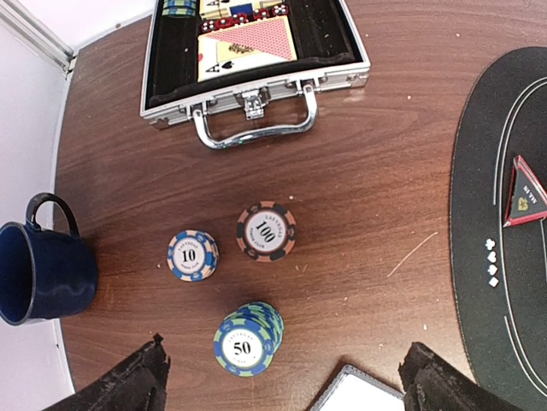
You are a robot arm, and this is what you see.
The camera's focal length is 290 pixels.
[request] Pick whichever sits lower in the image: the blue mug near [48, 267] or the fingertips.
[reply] The fingertips
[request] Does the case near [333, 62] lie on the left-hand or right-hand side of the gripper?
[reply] Right
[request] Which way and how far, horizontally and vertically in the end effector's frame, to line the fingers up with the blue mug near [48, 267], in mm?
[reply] 189 mm left / 25 mm down
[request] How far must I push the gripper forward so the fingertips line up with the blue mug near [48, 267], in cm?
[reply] 7.8 cm
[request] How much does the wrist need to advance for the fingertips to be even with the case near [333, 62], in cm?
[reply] 17.9 cm
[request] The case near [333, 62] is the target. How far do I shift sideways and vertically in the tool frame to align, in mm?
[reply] 40 mm right / 113 mm up
